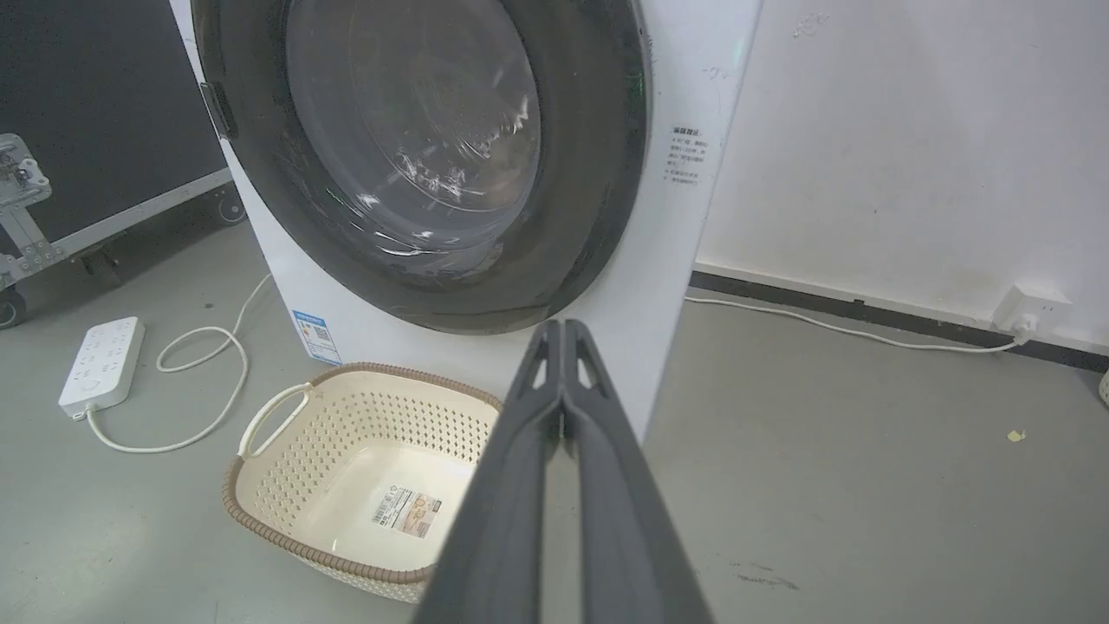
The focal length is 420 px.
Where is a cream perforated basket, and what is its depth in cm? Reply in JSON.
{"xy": [344, 488], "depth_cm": 59.7}
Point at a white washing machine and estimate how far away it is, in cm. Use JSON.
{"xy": [471, 141], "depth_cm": 45.8}
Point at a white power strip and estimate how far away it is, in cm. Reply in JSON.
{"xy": [98, 382], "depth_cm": 70.8}
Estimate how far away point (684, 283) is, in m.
0.423
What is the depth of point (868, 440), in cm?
68.8
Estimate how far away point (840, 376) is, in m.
0.803
